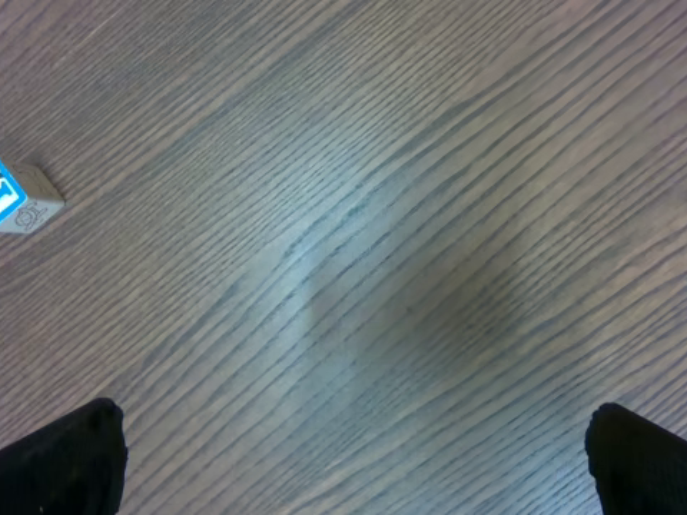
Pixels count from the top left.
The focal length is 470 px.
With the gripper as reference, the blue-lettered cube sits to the left.
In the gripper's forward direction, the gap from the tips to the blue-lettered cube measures 16.6 cm.
